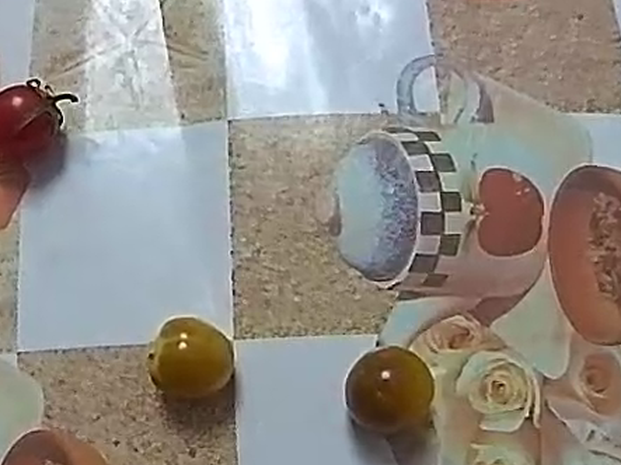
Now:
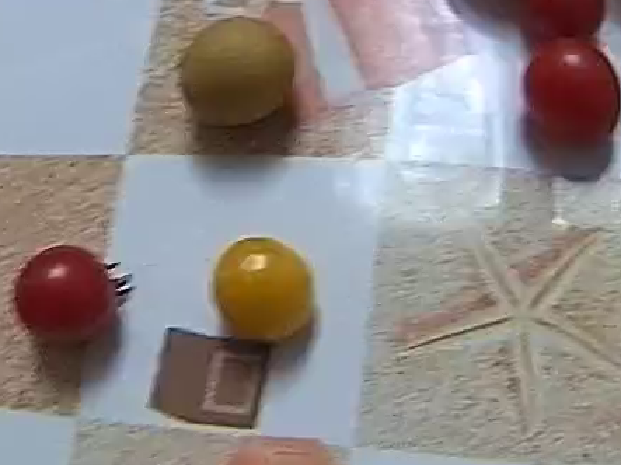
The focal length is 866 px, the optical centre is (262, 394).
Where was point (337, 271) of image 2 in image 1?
[7, 38]
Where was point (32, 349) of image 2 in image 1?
out of view
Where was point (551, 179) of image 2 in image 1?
out of view
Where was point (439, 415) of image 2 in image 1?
[79, 109]
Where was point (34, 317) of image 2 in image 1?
out of view
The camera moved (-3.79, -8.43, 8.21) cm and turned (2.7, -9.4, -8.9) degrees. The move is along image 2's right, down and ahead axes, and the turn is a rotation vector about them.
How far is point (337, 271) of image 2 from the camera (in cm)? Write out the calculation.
Match in image 1: (7, 38)
Lens distortion: too large to triangulate
Depth by eye ≈ 18.9 cm
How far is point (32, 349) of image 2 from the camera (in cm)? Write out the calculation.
Match in image 1: out of view, so can't triangulate
Depth by eye ≈ 20.1 cm
